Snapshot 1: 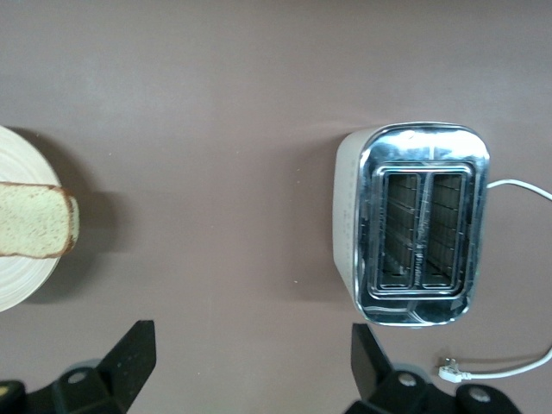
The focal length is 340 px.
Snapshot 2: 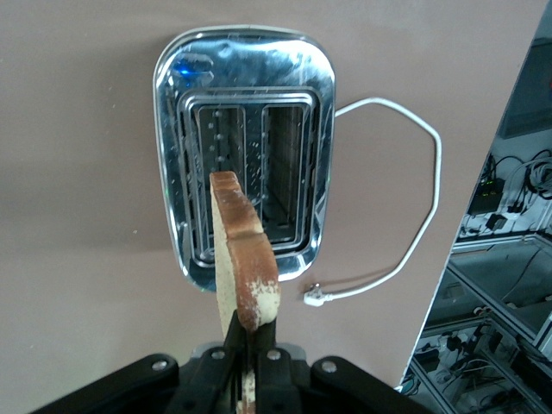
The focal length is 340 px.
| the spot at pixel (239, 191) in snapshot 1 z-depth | 22.3 inches |
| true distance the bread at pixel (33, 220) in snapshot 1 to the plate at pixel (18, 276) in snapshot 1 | 4.5 inches |
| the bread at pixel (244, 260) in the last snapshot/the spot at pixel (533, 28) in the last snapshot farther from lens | The spot at pixel (533, 28) in the last snapshot |
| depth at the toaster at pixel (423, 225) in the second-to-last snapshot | 15.7 inches |
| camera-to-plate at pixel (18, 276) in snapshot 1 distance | 22.3 inches |
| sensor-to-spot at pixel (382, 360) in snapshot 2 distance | 32.0 inches |
